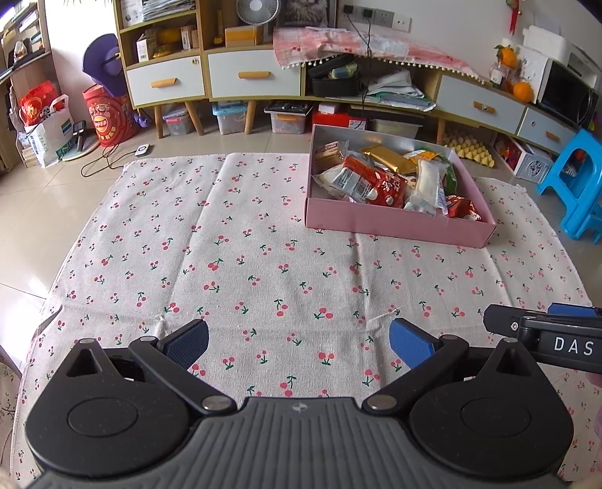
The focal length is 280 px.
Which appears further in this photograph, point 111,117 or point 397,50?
point 111,117

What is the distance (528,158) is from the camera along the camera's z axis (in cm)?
96.6

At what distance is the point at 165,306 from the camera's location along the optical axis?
0.852 feet

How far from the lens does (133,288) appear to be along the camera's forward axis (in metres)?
0.27

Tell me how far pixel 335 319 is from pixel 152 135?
53.17 inches

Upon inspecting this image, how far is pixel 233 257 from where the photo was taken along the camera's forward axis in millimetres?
301

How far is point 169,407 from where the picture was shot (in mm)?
54

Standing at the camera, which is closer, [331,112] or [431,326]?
[431,326]

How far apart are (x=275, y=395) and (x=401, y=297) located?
0.523 feet

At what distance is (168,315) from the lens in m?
0.25

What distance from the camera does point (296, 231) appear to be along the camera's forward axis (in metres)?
0.33

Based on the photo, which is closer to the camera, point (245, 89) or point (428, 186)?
point (428, 186)

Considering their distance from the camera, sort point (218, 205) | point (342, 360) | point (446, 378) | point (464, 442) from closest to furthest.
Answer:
point (464, 442) → point (446, 378) → point (342, 360) → point (218, 205)

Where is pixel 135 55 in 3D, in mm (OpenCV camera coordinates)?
(-700, -861, 816)

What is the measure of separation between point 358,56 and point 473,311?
1.02 meters

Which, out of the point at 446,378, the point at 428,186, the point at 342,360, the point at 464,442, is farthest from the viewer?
the point at 428,186

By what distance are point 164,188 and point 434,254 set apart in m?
0.39

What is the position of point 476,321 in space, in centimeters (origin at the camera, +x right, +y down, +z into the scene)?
(19.5, 7.2, 25.6)

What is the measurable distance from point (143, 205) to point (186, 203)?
71mm

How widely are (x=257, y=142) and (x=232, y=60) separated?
14.50 inches

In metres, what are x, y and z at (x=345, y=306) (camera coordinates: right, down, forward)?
(0.045, 0.049, 0.266)

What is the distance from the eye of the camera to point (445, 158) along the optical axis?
0.39 metres

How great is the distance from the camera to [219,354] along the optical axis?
0.759 feet
